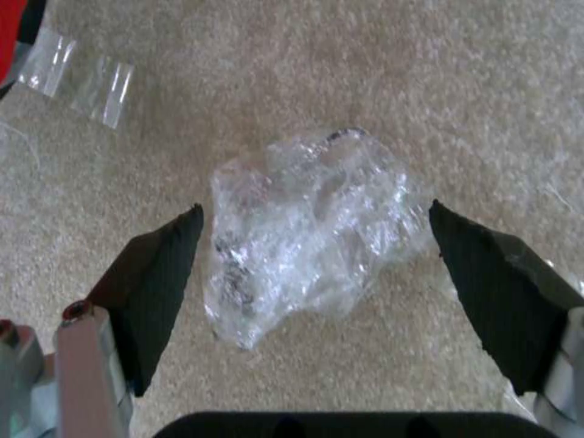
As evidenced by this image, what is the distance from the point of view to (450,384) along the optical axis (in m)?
0.174

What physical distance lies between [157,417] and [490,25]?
29.3 cm

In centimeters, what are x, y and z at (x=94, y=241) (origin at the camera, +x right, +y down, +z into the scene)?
(-15.0, 1.3, 22.3)

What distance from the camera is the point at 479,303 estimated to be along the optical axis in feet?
0.319

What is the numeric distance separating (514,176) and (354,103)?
4.07 inches

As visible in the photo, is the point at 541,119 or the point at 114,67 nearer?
the point at 541,119

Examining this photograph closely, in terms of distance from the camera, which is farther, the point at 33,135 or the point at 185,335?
the point at 33,135

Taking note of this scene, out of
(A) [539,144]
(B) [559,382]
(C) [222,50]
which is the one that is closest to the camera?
(B) [559,382]

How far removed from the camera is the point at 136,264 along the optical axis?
8.7cm

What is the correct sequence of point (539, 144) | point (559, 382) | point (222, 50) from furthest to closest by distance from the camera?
point (222, 50) > point (539, 144) > point (559, 382)

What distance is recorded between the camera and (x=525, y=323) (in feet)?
0.262

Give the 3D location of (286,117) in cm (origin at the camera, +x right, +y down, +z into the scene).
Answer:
(-0.5, -5.3, 21.0)

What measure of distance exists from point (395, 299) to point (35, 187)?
0.281 meters

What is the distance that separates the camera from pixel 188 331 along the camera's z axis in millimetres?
203

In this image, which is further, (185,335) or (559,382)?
(185,335)

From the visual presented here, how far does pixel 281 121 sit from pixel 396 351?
13.6 centimetres

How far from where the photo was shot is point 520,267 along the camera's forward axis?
84 millimetres

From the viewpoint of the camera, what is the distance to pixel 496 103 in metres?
0.186

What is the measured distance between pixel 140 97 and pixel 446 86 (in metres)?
0.222

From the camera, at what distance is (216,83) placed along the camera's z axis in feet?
0.722

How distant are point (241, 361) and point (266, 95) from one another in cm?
13.9

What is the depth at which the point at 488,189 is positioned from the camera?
182 millimetres

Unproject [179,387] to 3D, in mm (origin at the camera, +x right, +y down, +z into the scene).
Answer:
(-78, 86, 200)
